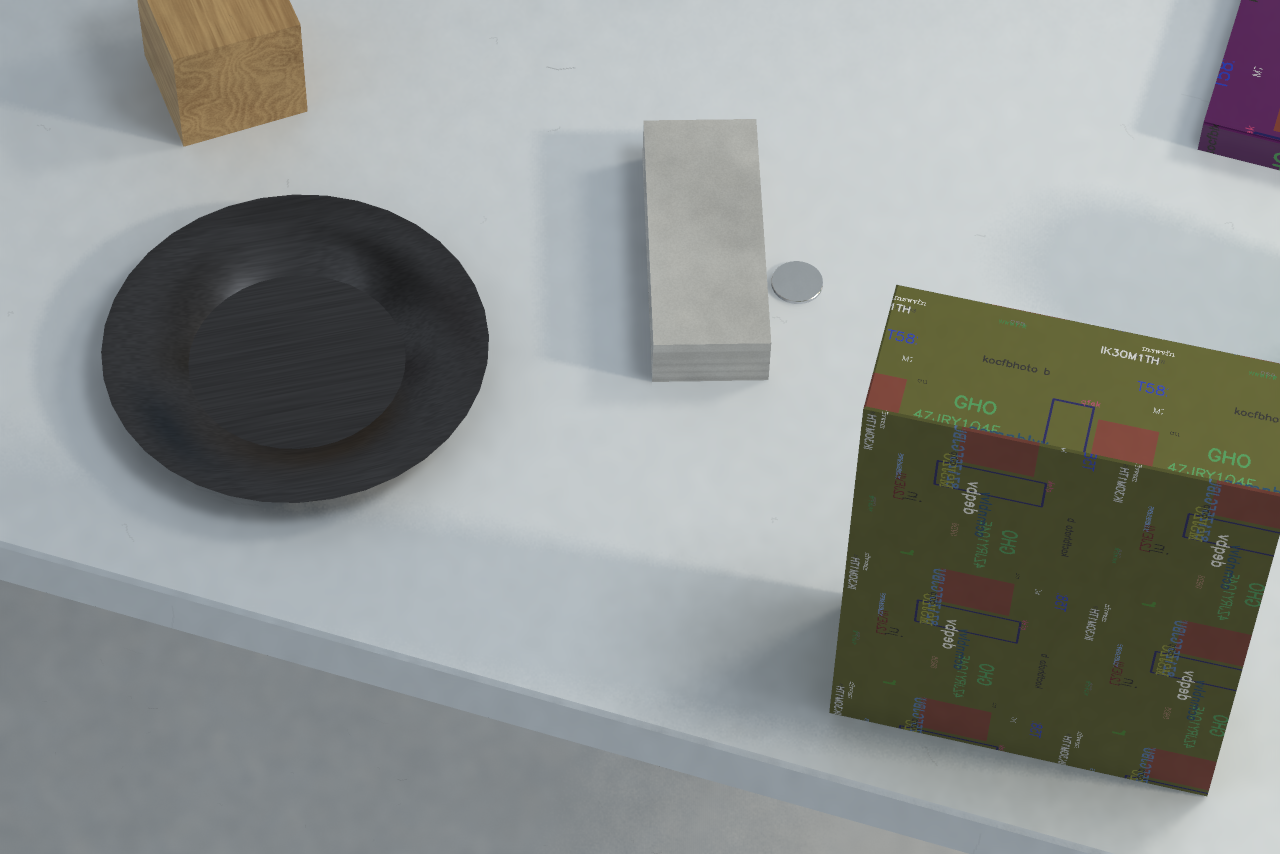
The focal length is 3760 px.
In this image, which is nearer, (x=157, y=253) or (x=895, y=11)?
(x=157, y=253)

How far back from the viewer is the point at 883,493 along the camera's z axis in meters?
1.39

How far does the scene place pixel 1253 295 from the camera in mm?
1657

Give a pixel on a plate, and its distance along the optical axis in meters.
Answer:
(295, 348), 1.625 meters

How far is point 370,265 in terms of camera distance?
64.80 inches

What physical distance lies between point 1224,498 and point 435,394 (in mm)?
395

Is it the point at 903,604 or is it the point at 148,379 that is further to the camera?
the point at 148,379

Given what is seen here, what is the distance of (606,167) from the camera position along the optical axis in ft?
5.55

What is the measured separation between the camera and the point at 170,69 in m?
1.66

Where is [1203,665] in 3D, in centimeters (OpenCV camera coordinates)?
(21.5, 9.1, 143.3)

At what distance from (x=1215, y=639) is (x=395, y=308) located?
413 mm

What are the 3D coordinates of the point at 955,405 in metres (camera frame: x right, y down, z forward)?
(0.114, -0.008, 1.356)

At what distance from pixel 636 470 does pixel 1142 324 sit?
9.30 inches

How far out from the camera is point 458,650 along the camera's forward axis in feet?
5.05

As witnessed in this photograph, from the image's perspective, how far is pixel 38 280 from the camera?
164.9 cm

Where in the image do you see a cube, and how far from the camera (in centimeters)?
(224,63), 166.2 centimeters

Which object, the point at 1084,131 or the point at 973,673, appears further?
the point at 1084,131

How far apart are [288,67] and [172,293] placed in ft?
0.40

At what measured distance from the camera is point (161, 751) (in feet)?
7.84
